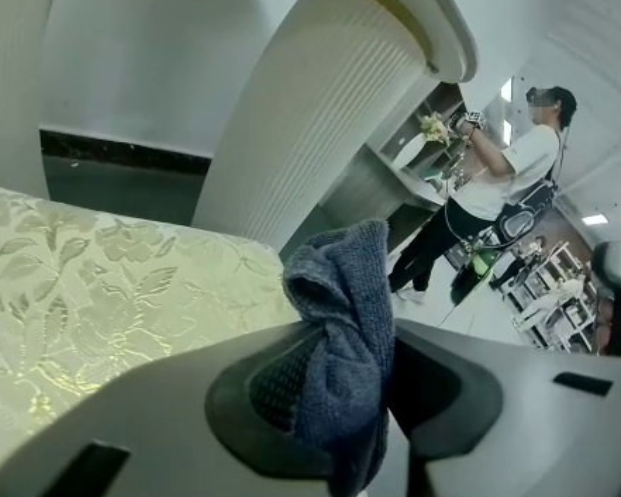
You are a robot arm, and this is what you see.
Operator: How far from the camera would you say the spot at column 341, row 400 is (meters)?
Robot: That's 0.079 meters.
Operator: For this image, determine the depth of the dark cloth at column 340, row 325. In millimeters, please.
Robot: That's 89 millimeters.
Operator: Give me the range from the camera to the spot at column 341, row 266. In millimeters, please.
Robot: Looks like 89 millimeters.
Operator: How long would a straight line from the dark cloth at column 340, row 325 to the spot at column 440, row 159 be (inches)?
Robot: ~65.7 inches
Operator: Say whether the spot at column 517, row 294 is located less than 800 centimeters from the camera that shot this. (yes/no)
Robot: Yes.
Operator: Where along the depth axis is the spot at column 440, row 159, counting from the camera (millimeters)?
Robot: 1291 millimeters, roughly.
